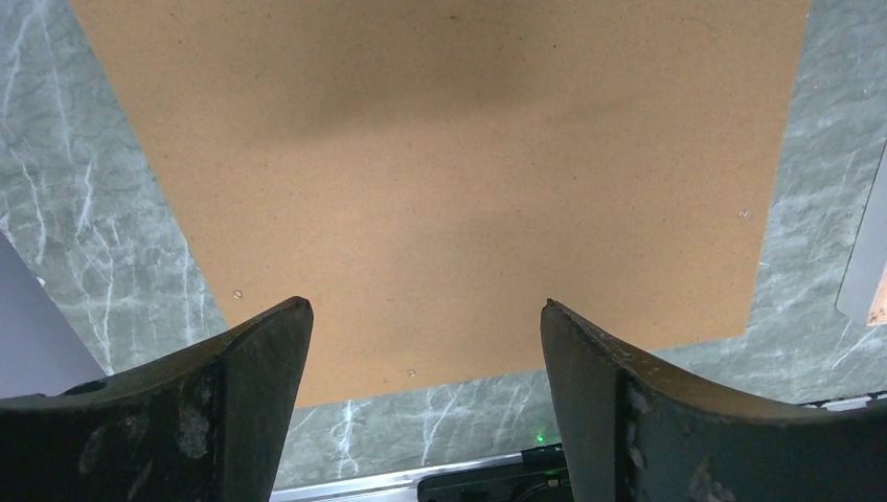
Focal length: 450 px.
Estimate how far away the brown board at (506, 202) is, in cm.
23.4
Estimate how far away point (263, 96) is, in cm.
20.2
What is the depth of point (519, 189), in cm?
22.9
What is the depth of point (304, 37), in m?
0.191
